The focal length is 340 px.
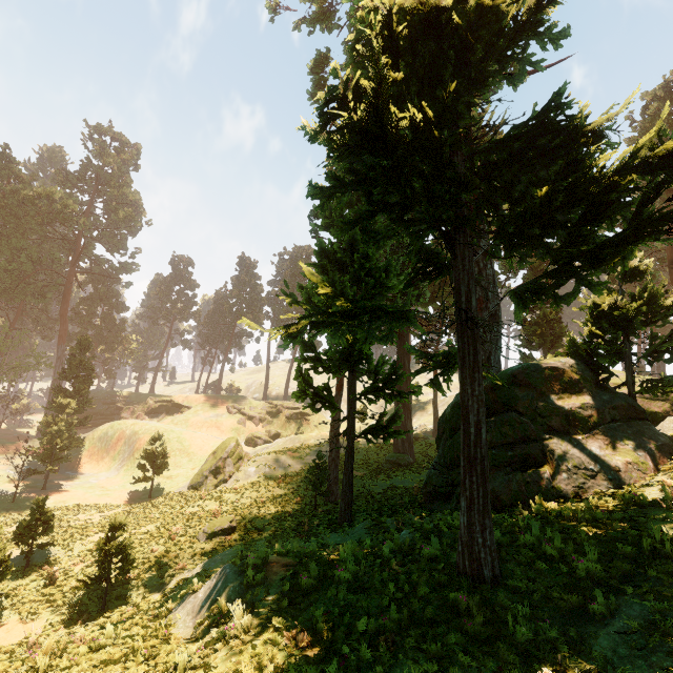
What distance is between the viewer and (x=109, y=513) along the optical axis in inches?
1107

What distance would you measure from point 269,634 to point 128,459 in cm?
4560

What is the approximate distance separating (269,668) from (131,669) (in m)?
2.68

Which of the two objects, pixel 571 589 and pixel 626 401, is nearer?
pixel 571 589

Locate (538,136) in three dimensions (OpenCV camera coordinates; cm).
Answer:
(482, -477, 801)

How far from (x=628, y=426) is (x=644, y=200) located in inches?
369

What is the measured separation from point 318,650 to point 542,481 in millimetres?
9759

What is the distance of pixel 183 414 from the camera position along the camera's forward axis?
56.9 m

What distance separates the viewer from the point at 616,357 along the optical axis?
14547mm

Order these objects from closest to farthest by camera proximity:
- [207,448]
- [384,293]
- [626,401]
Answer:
[626,401], [384,293], [207,448]

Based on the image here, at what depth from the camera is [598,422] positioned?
1245 centimetres

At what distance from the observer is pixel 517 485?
12.3 meters

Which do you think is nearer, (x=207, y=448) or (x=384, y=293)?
(x=384, y=293)

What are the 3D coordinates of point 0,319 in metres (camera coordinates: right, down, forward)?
(-67.52, -3.49, 67.62)

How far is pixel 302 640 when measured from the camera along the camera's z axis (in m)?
5.68

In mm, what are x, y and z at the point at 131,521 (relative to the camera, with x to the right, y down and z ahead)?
(-14939, 13480, 24578)

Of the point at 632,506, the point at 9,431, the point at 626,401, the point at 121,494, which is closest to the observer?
the point at 632,506

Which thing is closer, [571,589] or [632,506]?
[571,589]

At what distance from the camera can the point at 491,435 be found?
1370cm

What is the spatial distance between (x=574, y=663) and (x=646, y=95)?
51062mm

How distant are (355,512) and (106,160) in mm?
67791

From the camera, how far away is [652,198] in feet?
21.5

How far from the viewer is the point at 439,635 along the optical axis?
4.99m
